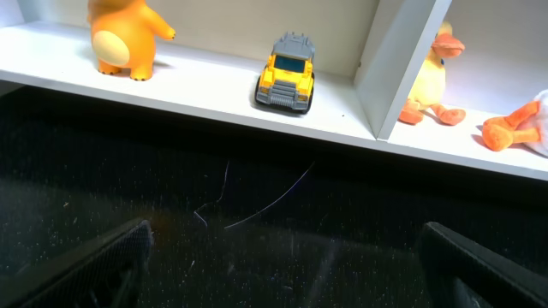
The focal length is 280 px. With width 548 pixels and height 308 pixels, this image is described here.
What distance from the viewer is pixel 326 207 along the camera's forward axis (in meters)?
0.342

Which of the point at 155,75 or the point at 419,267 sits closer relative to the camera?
the point at 419,267

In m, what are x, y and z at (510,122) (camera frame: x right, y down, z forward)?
(0.291, -0.038, 0.329)

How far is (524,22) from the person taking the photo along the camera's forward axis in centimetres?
37.7

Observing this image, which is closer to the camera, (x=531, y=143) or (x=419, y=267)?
(x=419, y=267)

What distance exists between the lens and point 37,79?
0.977 feet

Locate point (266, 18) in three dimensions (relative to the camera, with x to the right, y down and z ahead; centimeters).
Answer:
(-0.2, -20.5, 41.5)

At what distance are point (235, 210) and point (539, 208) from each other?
1.485ft

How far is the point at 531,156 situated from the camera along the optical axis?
0.307 meters

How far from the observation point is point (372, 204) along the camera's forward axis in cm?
36.1

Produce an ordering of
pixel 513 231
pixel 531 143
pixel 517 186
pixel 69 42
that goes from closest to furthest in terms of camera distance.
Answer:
pixel 531 143 < pixel 513 231 < pixel 69 42 < pixel 517 186

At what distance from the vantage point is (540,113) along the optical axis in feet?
1.003

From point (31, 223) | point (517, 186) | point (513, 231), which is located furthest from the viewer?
point (517, 186)

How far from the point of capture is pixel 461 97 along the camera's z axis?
43.2cm

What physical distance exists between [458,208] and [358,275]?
0.218 meters

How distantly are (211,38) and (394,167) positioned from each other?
14.12 inches

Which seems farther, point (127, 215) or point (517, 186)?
point (517, 186)

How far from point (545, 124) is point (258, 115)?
0.314 metres

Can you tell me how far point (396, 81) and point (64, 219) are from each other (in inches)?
13.98

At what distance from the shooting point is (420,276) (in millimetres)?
277

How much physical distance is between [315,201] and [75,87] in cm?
30.2

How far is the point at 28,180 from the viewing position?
0.300 metres

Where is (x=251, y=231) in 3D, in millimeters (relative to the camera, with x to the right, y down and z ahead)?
(-17, 81, 292)
